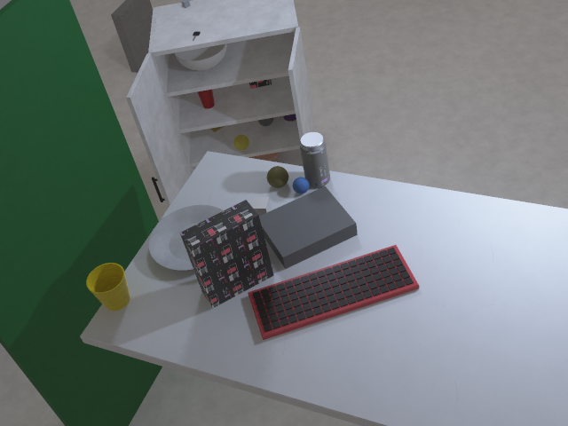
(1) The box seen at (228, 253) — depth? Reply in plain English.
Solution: The box seen at (228, 253) lies at roughly 1.47 m from the camera.
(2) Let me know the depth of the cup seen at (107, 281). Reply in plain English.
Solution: The cup seen at (107, 281) has a depth from the camera of 1.61 m.
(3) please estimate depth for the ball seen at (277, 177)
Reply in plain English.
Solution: The camera depth at the ball seen at (277, 177) is 1.76 m.
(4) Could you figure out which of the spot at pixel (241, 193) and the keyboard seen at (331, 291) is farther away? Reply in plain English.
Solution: Of the spot at pixel (241, 193) and the keyboard seen at (331, 291), the one with the larger depth is the spot at pixel (241, 193).
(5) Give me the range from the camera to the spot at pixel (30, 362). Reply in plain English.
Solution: From where the picture was taken, the spot at pixel (30, 362) is about 1.86 m away.
